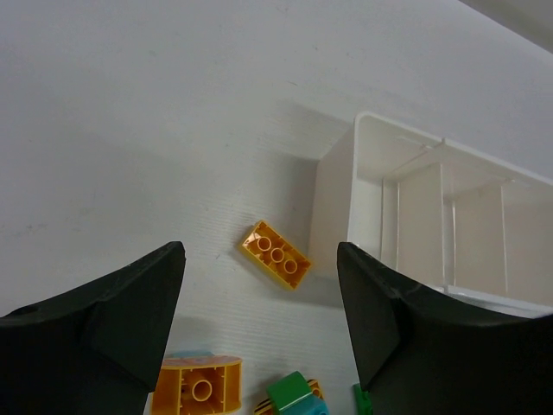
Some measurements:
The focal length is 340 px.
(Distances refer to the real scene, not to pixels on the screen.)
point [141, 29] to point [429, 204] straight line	337 mm.
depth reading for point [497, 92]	528 mm.
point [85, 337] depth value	72 mm.
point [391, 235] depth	381 mm.
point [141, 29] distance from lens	330 mm.
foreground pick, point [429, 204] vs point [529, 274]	Point [429, 204].
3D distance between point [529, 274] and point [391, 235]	182 mm.
